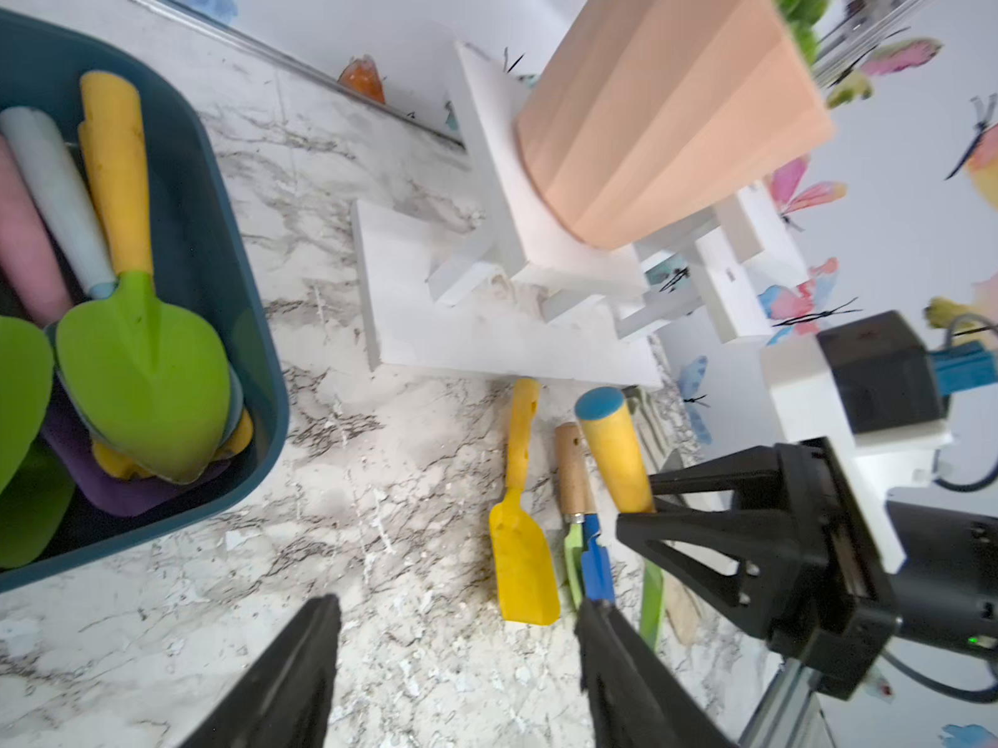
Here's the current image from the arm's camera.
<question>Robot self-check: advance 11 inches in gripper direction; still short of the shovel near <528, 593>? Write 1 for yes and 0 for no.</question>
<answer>0</answer>
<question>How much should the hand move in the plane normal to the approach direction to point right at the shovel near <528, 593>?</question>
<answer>right by 5.6 centimetres, then down by 20.0 centimetres</answer>
